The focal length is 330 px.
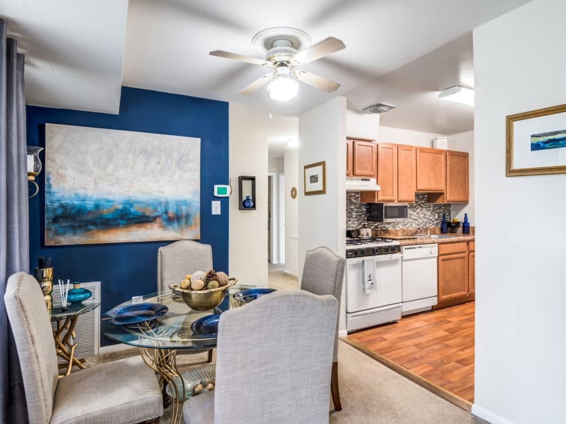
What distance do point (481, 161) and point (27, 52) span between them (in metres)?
2.84

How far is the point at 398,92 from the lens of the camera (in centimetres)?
340

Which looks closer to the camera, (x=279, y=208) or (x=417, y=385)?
(x=417, y=385)

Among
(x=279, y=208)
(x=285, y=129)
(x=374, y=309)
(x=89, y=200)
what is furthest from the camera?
(x=279, y=208)

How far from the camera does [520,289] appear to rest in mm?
1883

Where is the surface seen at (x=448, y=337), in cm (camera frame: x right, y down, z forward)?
(175, 133, 343)

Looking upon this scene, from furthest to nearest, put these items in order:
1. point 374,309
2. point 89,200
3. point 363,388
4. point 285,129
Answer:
1. point 285,129
2. point 374,309
3. point 89,200
4. point 363,388

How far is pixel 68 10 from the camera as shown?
154 cm

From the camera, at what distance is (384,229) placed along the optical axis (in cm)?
487

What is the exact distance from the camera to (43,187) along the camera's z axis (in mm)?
2882

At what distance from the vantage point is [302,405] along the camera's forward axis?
1.26 meters

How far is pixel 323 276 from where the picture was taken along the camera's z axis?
221 cm

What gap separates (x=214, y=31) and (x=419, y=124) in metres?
3.61

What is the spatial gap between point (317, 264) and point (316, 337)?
1.08 meters

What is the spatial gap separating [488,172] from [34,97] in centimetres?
346

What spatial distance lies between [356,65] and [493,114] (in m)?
1.15

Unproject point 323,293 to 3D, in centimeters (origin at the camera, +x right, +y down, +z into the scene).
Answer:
(27, 55, 220)

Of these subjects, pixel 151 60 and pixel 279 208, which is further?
pixel 279 208

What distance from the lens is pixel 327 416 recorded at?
1315mm

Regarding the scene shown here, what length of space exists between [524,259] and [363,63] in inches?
72.5

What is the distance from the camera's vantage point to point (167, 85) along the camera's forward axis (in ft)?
10.4

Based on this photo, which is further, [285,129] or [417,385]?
[285,129]

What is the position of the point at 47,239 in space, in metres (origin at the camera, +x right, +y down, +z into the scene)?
(-2.04, 0.24, 2.90)
